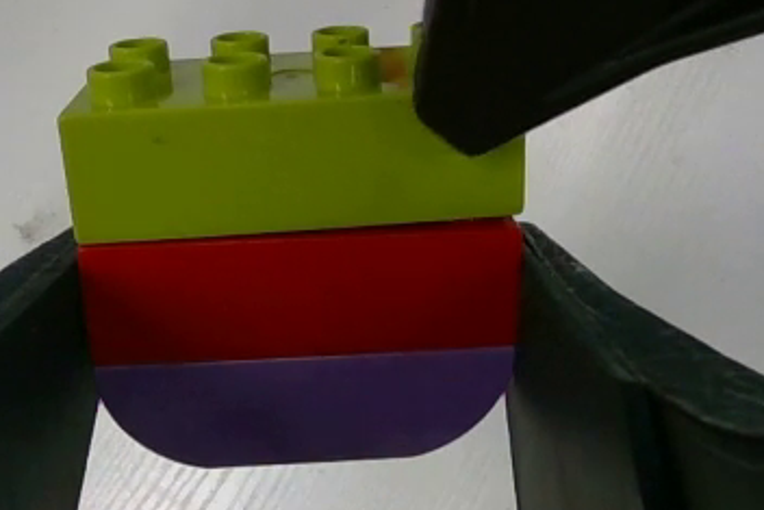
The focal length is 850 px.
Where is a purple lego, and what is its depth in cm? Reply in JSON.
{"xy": [346, 406], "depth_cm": 12.5}
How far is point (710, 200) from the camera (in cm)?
32.6
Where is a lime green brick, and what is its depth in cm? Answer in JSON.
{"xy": [244, 139], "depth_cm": 11.3}
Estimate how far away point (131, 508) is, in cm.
33.3
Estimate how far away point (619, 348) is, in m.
0.090
